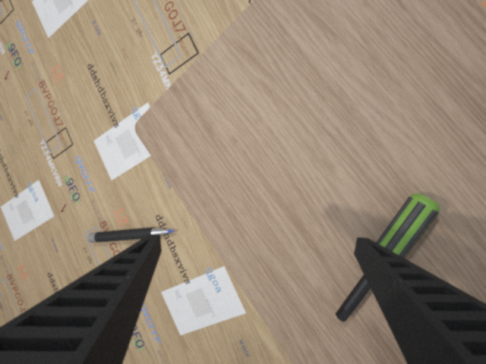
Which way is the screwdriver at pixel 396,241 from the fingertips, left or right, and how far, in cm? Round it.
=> 10 cm to the right, roughly.
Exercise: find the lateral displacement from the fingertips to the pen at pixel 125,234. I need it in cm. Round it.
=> Roughly 12 cm to the left.
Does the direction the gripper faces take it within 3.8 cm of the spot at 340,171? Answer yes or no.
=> No
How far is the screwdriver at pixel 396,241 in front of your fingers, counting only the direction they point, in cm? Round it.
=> The screwdriver at pixel 396,241: 6 cm.
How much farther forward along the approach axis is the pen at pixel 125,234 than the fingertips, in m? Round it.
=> 0.13 m ahead.
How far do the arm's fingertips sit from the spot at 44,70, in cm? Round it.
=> I estimate 33 cm.
